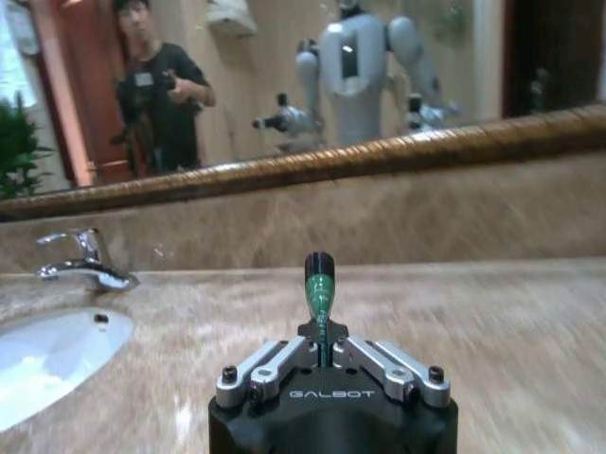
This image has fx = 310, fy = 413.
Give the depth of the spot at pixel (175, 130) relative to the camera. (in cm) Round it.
167 cm.
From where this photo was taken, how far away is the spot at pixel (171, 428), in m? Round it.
0.34 m.
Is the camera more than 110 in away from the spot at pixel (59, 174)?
No.
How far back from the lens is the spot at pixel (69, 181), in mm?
1515 mm.
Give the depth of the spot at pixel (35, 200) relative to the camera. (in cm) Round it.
81 cm.
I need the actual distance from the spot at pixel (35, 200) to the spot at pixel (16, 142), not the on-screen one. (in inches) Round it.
19 in.
